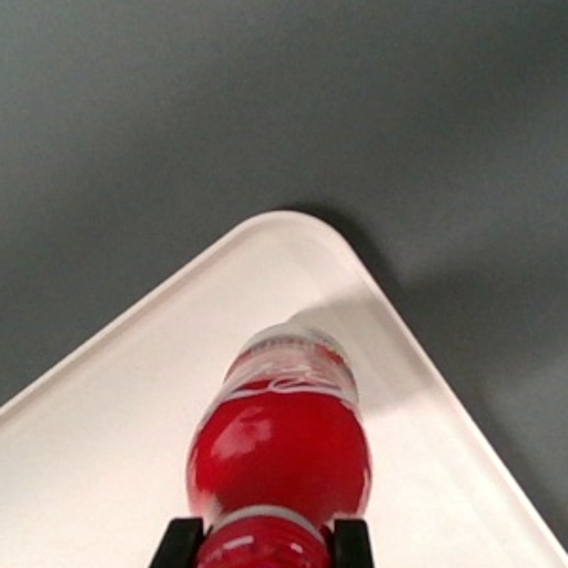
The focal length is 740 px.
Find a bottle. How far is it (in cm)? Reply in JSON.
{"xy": [274, 460], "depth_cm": 16.0}
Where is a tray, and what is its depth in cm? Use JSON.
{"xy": [33, 479], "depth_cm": 34.4}
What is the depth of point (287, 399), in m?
0.18
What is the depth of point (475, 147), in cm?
29.7
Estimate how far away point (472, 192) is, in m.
0.30
